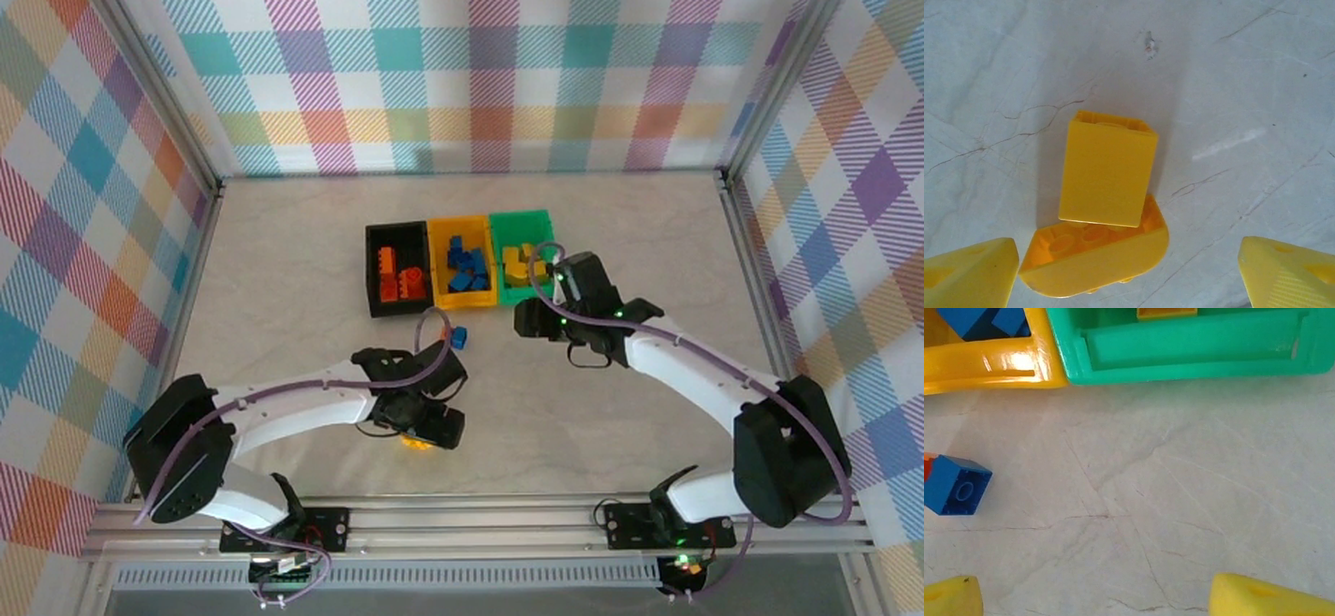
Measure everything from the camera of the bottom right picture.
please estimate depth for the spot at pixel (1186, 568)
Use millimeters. ~193mm
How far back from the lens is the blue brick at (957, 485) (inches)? ~8.2in
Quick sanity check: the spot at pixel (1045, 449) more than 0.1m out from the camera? Yep
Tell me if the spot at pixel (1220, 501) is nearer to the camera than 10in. Yep
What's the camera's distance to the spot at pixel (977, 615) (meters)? ~0.087m
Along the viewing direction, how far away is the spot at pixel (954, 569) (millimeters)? ~231mm
